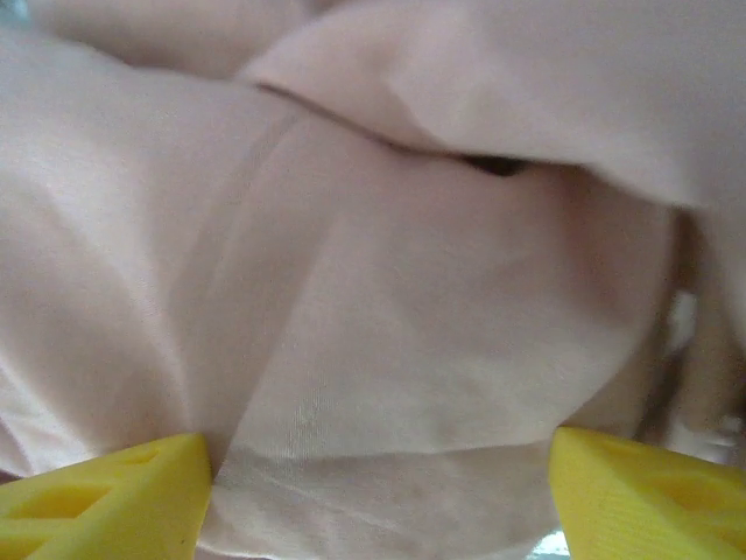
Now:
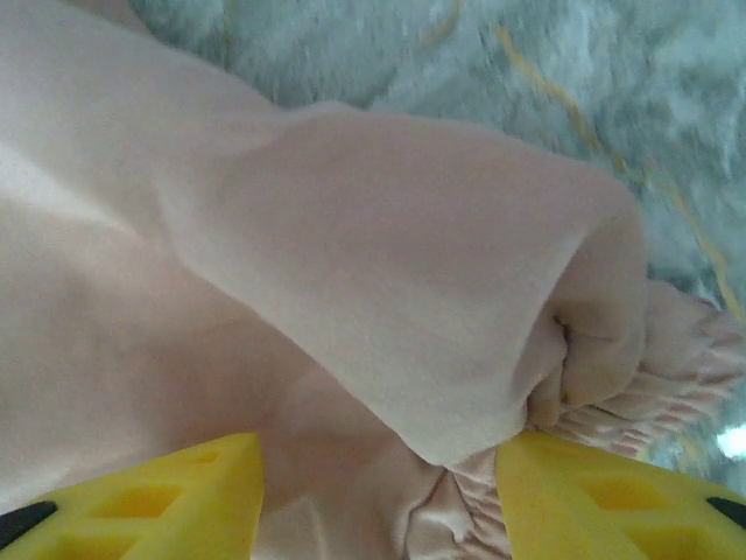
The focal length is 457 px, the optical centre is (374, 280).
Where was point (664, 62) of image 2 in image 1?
out of view
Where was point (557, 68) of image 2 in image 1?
out of view
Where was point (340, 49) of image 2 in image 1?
out of view
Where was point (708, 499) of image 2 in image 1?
on the gripper
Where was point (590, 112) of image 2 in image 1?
out of view
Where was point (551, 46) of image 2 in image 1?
out of view
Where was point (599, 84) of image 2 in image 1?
out of view
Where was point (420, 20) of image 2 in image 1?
out of view
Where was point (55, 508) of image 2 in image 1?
on the gripper
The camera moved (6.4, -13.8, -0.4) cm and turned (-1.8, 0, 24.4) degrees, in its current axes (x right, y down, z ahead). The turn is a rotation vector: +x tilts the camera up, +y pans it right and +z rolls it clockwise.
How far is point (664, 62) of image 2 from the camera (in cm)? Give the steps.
Match in image 1: out of view, so can't triangulate
Depth by eye ≈ 8.8 cm
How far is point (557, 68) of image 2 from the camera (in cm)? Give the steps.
Match in image 1: out of view, so can't triangulate
Depth by eye ≈ 9.5 cm
